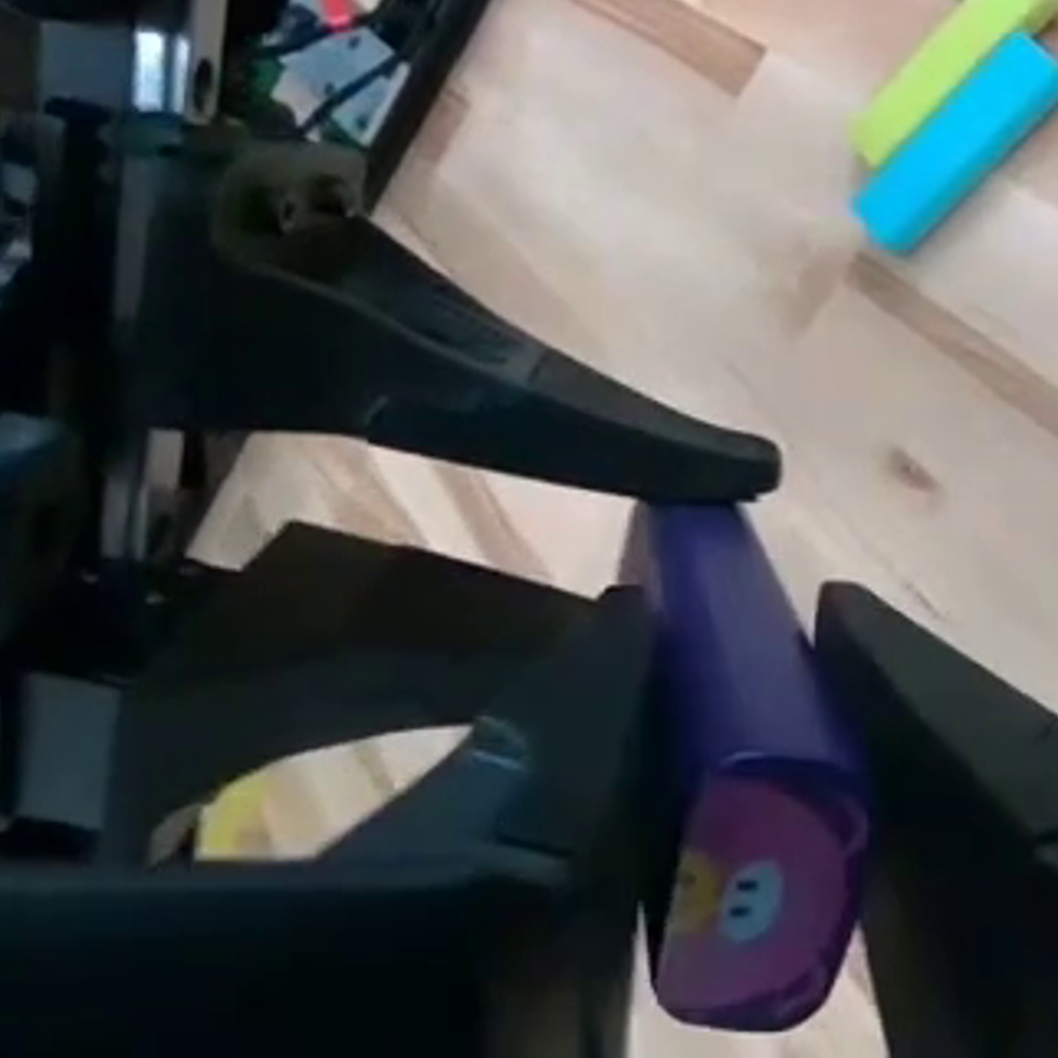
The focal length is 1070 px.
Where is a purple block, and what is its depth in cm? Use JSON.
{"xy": [770, 793], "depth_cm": 7.9}
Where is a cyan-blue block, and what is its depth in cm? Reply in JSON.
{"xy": [1010, 90], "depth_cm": 33.3}
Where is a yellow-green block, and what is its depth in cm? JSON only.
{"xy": [1010, 4], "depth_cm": 34.0}
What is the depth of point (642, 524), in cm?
13.4
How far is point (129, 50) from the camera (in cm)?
11.8
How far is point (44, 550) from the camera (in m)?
0.12
